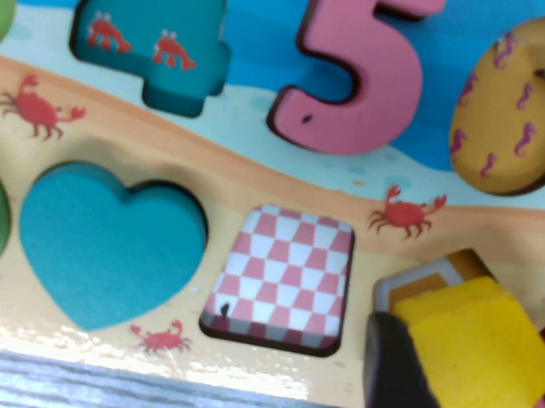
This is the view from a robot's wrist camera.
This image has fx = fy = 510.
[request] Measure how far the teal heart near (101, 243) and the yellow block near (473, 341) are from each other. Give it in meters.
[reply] 0.067 m
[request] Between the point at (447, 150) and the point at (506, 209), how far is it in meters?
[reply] 0.017 m
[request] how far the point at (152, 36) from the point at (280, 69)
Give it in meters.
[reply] 0.022 m
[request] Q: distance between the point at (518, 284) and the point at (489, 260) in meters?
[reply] 0.009 m
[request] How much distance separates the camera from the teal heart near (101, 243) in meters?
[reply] 0.086 m
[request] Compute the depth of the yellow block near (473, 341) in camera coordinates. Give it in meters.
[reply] 0.092 m
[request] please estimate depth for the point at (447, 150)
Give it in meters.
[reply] 0.094 m
